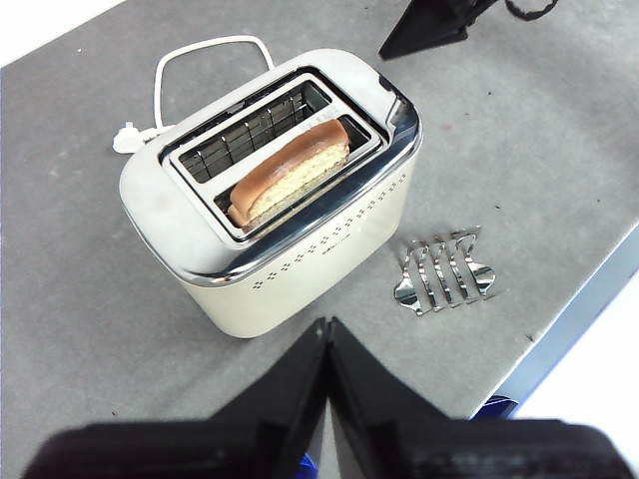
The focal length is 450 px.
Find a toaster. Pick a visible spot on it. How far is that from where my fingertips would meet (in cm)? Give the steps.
Where the fingertips would meet: at (326, 331), depth ≈ 13.3 cm
Toaster: at (252, 274), depth ≈ 34.1 cm
Forward = object depth - fingertip depth = 34.1 - 13.3 = 20.8 cm
Right of the fingertips ≈ -5.6 cm
Down from the fingertips ≈ -0.1 cm
Distance = √(forward² + right² + down²) = √(20.8² + (-5.6)² + (-0.1)²) = 21.5 cm
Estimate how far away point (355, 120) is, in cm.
39.3
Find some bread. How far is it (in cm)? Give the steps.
Location: (320, 150)
Opposite edges: (227, 209), (346, 133)
Apparent span = √((346 - 227)² + (209 - 133)²) = 141 px
True span ≈ 10.9 cm
Distance from the camera = focal length × true span / apparent span = 450 × 10.9 / 141 = 34.8 cm
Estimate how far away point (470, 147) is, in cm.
60.2
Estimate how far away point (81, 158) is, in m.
0.600
